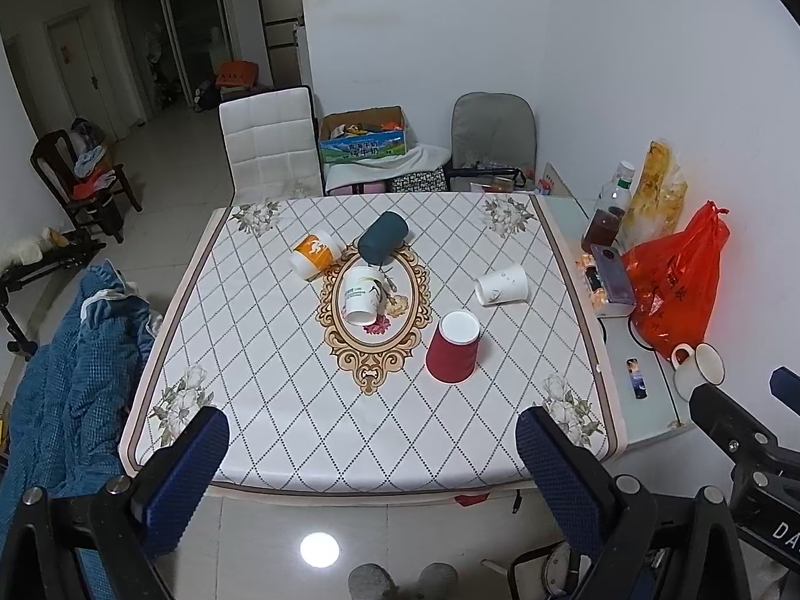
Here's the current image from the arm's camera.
Suppose I flip the picture like a mirror. Where does the orange cup @ x=313, y=255 land relative to the red cup @ x=454, y=347: right or left?
(A) left (B) right
=> (B) right
To drag the red cup @ x=454, y=347 away from the orange cup @ x=313, y=255, should I pull it rightward in the picture?
(A) yes (B) no
=> (A) yes
Turn the image a quarter turn counterclockwise. Which of the red cup @ x=454, y=347 or the orange cup @ x=313, y=255 would then be further left?
(A) the orange cup (B) the red cup
=> (A) the orange cup
